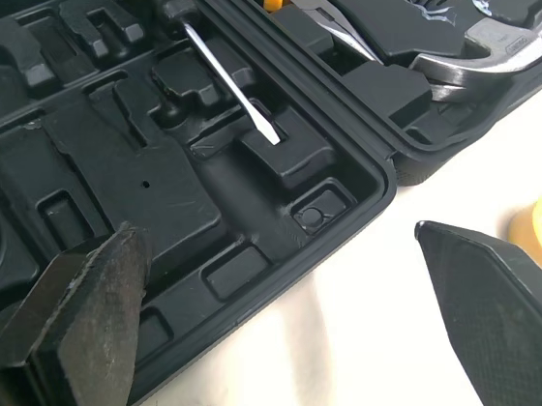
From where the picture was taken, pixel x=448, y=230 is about 0.088 metres away.
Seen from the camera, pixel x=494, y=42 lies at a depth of 0.204 metres.
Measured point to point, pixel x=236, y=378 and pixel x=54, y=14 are 0.219 metres apart.
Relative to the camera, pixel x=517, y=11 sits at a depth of 0.221 metres.
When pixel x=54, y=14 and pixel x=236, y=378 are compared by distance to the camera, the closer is pixel x=236, y=378.
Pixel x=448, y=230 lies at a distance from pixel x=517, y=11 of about 0.204 metres.
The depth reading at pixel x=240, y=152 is 0.173 metres.
